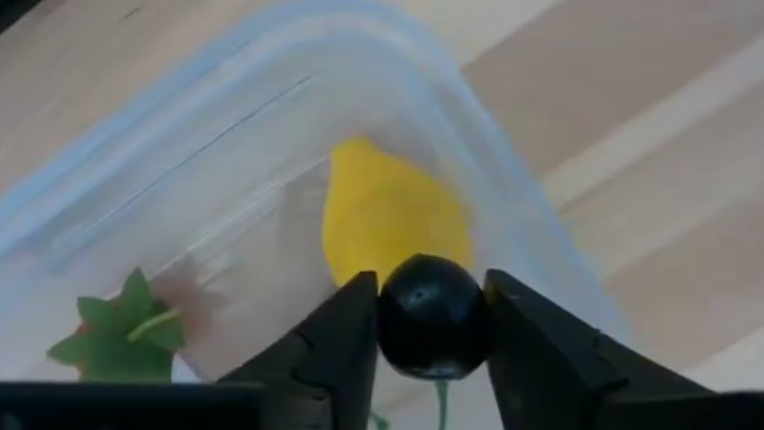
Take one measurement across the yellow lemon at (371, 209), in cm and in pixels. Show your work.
Actual size ≈ 4.4 cm
Edges: (325, 218), (452, 194)
Apparent size = sqrt((452 - 325)^2 + (218 - 194)^2) = 129 px
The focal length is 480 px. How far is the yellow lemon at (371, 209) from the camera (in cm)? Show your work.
Distance = focal length * actual size / apparent size = 480 * 4.4 / 129 = 16.4 cm
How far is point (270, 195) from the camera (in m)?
0.170
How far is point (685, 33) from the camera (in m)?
0.161
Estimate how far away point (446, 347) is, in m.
0.090
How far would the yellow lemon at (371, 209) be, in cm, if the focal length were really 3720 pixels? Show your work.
Distance = focal length * actual size / apparent size = 3720 * 4.4 / 129 = 126.9 cm
